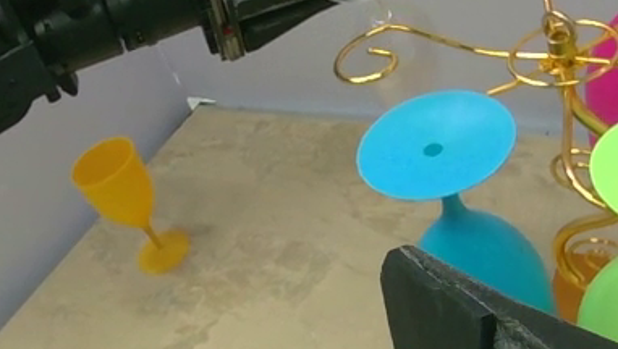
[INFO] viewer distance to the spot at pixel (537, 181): 31.1 in
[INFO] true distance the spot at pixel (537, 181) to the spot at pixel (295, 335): 11.9 in
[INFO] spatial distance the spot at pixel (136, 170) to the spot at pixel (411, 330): 27.2 in
